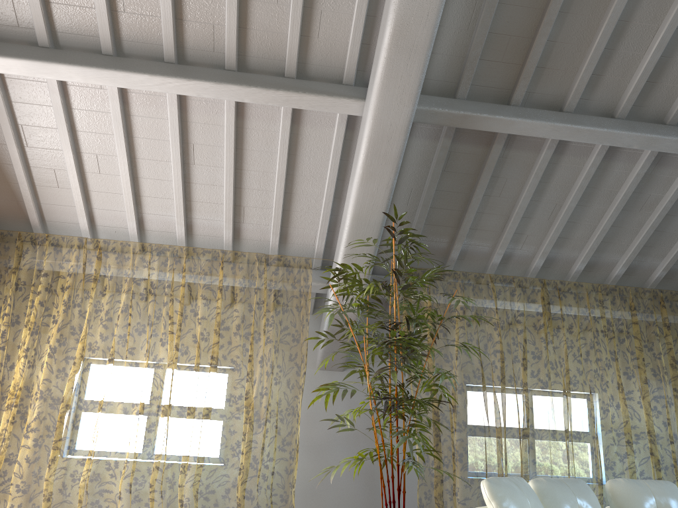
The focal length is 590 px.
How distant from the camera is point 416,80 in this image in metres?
3.74

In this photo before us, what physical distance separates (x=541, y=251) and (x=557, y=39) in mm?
2111

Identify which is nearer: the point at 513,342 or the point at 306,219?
the point at 306,219

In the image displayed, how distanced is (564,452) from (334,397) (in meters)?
7.32

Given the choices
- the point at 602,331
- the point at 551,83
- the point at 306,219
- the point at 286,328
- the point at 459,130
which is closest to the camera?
the point at 551,83

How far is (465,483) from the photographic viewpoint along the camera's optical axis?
31.5 ft

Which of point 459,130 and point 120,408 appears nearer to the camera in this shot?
point 459,130

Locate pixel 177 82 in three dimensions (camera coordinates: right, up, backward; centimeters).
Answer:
(-112, 119, -407)

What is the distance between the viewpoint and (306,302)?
12.4m

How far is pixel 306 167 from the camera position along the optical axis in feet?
16.2

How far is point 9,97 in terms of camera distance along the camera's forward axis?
4427 mm

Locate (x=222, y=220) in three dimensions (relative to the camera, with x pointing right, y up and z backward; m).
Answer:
(-1.06, 0.30, -5.34)

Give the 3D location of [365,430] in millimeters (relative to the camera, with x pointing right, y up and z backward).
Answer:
(271, -1784, -5935)

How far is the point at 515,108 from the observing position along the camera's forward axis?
4425mm

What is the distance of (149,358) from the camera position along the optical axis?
12786mm

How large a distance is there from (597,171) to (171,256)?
384 inches

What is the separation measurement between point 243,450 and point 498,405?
8779 millimetres

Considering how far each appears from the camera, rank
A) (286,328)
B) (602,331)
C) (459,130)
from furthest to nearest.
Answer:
(286,328)
(602,331)
(459,130)

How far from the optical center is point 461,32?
13.5ft

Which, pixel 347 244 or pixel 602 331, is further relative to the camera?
pixel 602 331

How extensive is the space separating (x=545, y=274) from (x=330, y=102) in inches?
119

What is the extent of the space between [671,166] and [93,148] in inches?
190

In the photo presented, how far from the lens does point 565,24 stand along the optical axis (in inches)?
161
